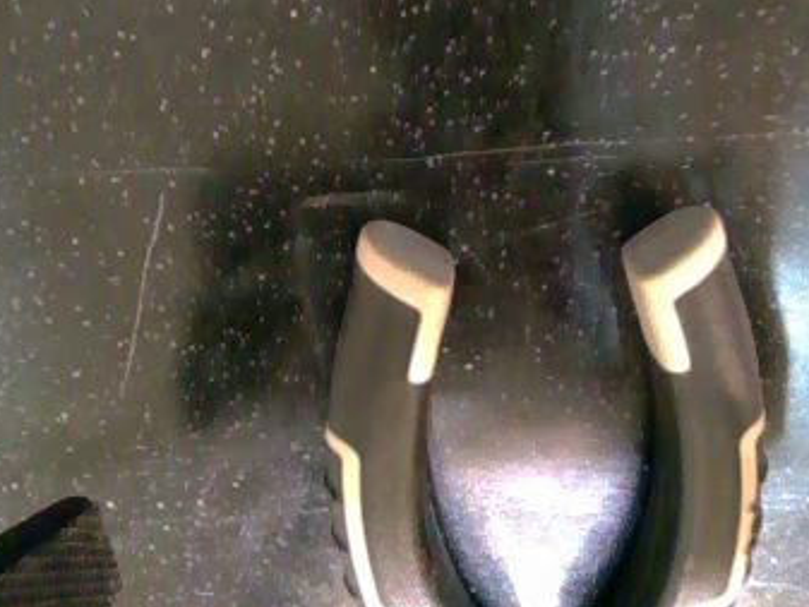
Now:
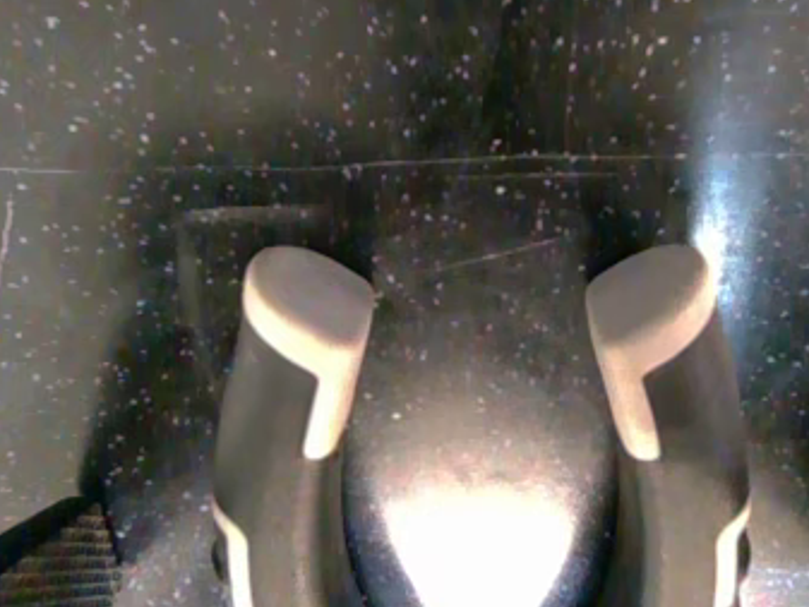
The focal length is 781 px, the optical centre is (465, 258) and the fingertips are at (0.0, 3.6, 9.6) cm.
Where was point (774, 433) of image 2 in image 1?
[781, 369]
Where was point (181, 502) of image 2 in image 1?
[287, 453]
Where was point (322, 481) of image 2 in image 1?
[421, 405]
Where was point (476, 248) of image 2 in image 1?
[532, 220]
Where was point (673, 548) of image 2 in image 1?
[704, 449]
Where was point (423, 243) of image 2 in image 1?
[490, 218]
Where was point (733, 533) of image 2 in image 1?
[752, 436]
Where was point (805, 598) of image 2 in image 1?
out of view
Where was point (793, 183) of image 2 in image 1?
[780, 157]
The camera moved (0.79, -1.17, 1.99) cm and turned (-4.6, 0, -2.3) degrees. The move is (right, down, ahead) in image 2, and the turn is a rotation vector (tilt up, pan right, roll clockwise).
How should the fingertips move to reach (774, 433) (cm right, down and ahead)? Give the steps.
Same point in image 1: (781, 369)
Lens distortion: small
With the camera's turn undone = (781, 369) rotated by (4.6, 0, 2.3) degrees = (775, 318)
Disparity in y = 318 - 433 = -115 px
Pixels from centre = 318 - 258 = 60 px
Depth = (focal length · move down - pixels from centre · move ahead) / disparity = (781 · (-1.17) - 60 · 1.99) / (-115) = (-913.77 - 119.4) / (-115) = -1033.17 / (-115) = 9.0 cm
Right of the camera = (x - centre x) · depth / focal length = (774 - 465) · 9.0 / 781 = 3.6 cm
Down from the camera = (y - centre y) · depth / focal length = (433 - 258) · 9.0 / 781 = 2.0 cm
Offset = (right, down, depth) - fingertips = (3.6, 2.0, 9.0) - (0.0, 3.6, 9.6) = (3.6, -1.6, -0.6) cm
Would closing now pinch that exact spot? maybe
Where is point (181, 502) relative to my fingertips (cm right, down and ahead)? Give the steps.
Same point in image 1: (287, 453)
Lens distortion: small
With the camera's turn undone = (287, 453) rotated by (4.6, 0, 2.3) degrees = (284, 380)
Disparity in y = 380 - 502 = -122 px
Pixels from centre = 380 - 258 = 122 px
Depth = (focal length · move down - pixels from centre · move ahead) / disparity = (781 · (-1.17) - 122 · 1.99) / (-122) = (-913.77 - 242.78) / (-122) = -1156.55 / (-122) = 9.5 cm
Right of the camera = (x - centre x) · depth / focal length = (181 - 465) · 9.5 / 781 = -3.5 cm
Down from the camera = (y - centre y) · depth / focal length = (502 - 258) · 9.5 / 781 = 3.0 cm
Offset = (right, down, depth) - fingertips = (-3.5, 3.0, 9.5) - (0.0, 3.6, 9.6) = (-3.5, -0.6, -0.1) cm
Would closing now pinch that exact spot? maybe
